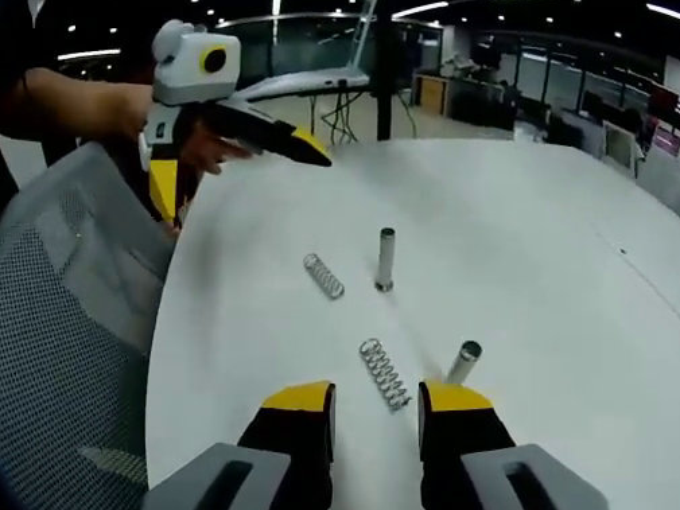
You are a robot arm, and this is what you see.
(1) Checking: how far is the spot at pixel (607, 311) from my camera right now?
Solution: Close to 0.194 meters.
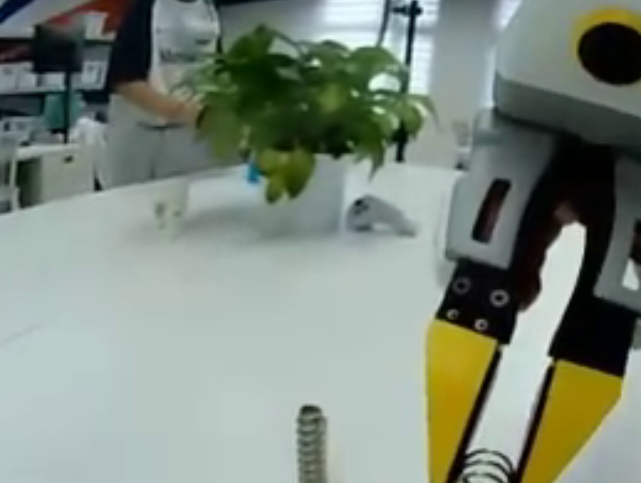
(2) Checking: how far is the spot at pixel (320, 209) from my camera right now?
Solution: Close to 0.844 meters.
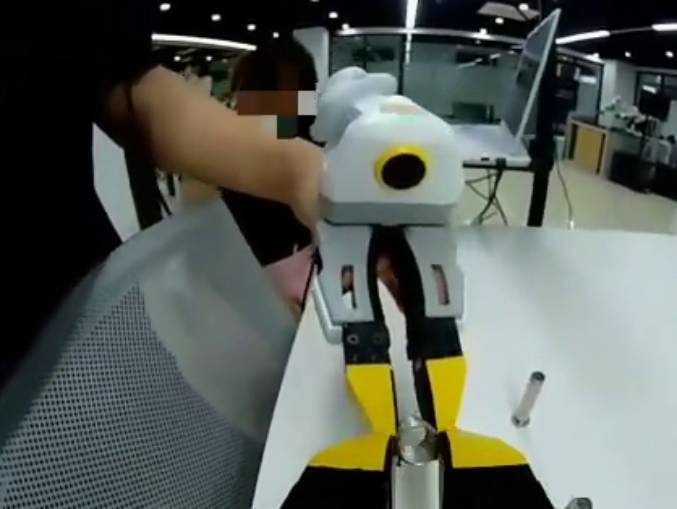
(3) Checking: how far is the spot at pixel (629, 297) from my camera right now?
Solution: Close to 0.362 meters.
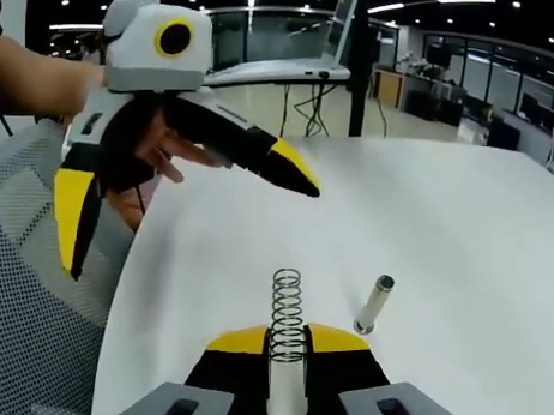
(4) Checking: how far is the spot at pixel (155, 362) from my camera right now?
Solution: Close to 0.146 meters.
